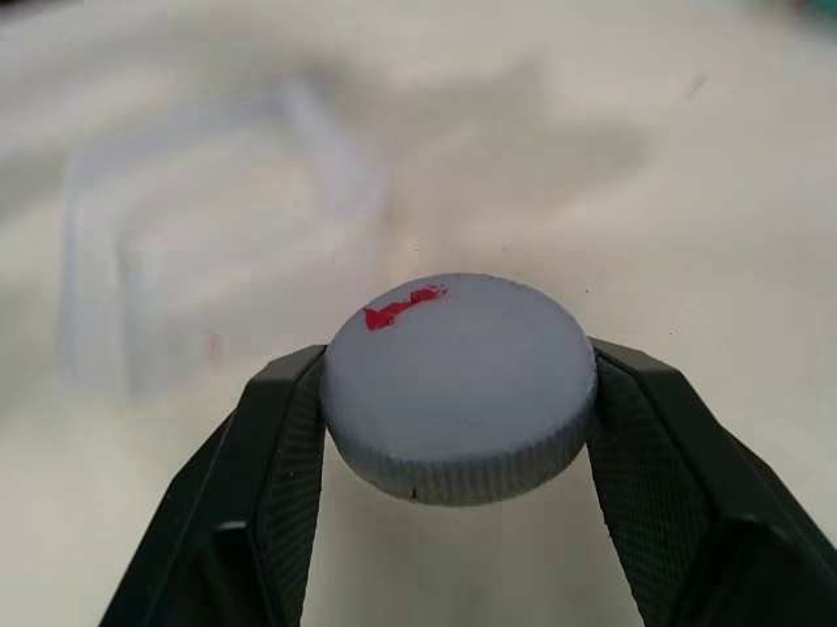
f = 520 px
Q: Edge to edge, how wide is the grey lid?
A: Approximately 1.7 in
